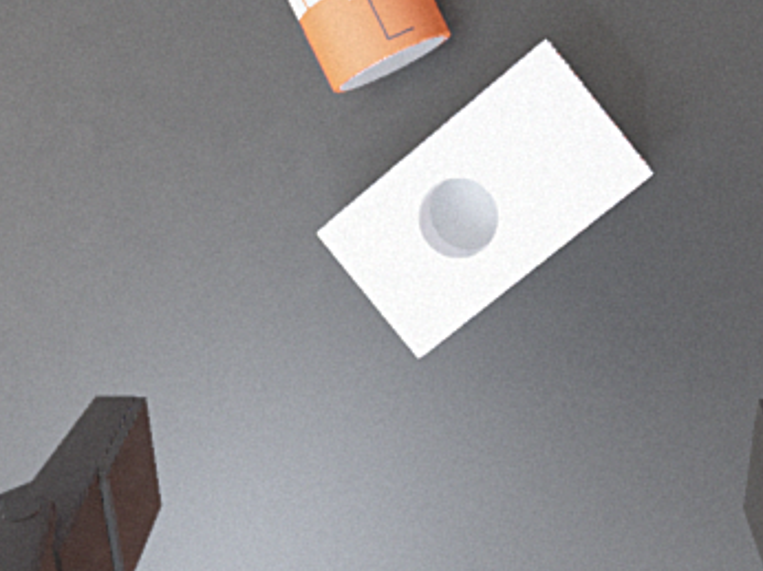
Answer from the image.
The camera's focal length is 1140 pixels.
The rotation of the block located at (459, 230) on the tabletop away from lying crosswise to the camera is 40 deg.
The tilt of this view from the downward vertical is 14 deg.
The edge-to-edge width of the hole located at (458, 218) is 2 cm.
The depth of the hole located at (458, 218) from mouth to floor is 2 cm.
